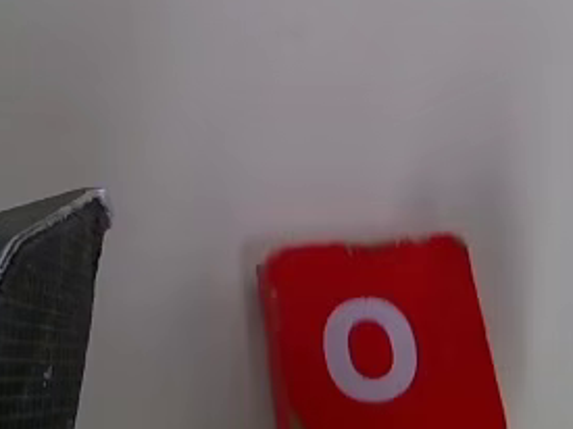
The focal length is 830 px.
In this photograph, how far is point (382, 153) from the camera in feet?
0.424

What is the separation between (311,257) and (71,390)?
0.149 ft

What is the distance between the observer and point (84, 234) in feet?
0.296

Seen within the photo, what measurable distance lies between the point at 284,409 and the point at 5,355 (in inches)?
2.02

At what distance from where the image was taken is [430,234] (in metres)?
0.127

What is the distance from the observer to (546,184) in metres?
0.135

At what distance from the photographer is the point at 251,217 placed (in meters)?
0.119

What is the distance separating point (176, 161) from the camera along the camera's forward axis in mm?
119

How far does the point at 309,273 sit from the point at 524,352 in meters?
0.035

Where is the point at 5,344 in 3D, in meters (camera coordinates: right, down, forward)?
(-0.024, 0.011, 0.068)

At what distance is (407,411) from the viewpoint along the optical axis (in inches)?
4.57

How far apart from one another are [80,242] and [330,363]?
42 mm

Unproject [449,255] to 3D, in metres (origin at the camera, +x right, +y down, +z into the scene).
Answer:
(0.024, 0.006, 0.125)

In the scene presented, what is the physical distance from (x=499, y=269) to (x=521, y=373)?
0.016 metres

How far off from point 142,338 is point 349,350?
2.9 centimetres

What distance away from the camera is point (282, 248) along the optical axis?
0.119 meters

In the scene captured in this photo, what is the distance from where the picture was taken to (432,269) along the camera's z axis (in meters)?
0.124

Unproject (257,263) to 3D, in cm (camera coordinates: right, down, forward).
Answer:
(-0.4, 0.7, 11.8)
